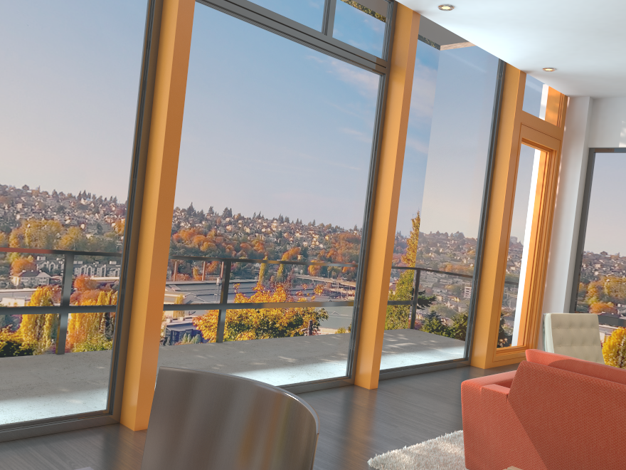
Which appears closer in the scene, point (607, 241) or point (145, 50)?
point (145, 50)

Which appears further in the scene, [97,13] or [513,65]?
[513,65]

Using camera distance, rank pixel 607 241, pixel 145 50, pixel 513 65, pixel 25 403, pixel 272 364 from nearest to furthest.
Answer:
pixel 25 403 < pixel 145 50 < pixel 272 364 < pixel 513 65 < pixel 607 241

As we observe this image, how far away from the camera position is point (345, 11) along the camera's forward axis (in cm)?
491

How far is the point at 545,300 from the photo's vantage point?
7.62m

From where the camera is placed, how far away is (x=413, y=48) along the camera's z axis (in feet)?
17.3

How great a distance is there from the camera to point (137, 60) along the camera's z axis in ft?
12.0

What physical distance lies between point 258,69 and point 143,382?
2.20 m

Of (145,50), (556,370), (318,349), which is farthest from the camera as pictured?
(318,349)

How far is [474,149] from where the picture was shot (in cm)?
649

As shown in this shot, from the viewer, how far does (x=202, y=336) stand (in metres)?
4.19

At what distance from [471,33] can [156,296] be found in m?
3.72

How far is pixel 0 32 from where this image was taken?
3111 mm

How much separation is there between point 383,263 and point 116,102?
258 cm

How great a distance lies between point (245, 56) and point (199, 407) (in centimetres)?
328

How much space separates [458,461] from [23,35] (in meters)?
3.33

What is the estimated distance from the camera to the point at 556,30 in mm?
5333

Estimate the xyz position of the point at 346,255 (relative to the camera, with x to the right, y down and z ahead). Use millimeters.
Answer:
(277, 167, 5189)

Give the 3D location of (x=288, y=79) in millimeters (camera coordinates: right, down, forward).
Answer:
(-177, -1116, 4542)

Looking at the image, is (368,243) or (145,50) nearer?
(145,50)

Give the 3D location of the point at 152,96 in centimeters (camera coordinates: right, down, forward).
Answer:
(-95, -82, 372)

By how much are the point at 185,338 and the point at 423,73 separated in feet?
10.7

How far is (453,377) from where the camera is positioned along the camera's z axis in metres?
6.08
